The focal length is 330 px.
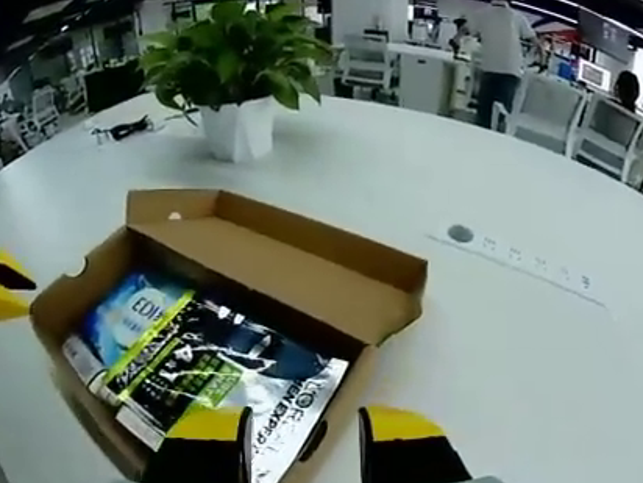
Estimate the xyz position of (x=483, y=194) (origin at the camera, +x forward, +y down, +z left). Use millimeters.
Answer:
(535, -87, -288)

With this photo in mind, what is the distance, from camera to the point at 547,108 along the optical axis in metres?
1.520

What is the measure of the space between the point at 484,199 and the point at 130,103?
1536 mm

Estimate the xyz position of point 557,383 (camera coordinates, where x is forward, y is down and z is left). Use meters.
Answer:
(0.254, 0.142, -0.250)

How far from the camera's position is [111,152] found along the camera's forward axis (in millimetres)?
774

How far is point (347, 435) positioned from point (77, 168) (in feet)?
3.071

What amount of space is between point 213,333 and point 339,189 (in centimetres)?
35.5

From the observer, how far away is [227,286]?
0.268 meters

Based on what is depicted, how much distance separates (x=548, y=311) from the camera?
1.079 ft

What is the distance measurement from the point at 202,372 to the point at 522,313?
0.345 metres

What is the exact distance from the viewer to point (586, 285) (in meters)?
0.358

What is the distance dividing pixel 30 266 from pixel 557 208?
0.971 metres

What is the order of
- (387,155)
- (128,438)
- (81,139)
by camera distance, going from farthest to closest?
1. (81,139)
2. (387,155)
3. (128,438)

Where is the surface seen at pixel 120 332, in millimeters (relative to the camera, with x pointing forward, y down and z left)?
(277, 88, 201)

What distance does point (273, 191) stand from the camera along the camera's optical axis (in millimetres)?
542

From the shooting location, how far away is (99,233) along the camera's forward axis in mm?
467

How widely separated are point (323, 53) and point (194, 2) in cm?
692.2

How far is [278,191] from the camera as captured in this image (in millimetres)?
541

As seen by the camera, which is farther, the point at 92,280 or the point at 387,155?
the point at 387,155

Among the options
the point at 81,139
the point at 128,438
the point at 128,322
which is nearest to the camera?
the point at 128,438

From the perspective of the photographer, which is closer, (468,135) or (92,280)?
(92,280)

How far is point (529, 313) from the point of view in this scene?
329 mm

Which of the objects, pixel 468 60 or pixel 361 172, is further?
pixel 468 60
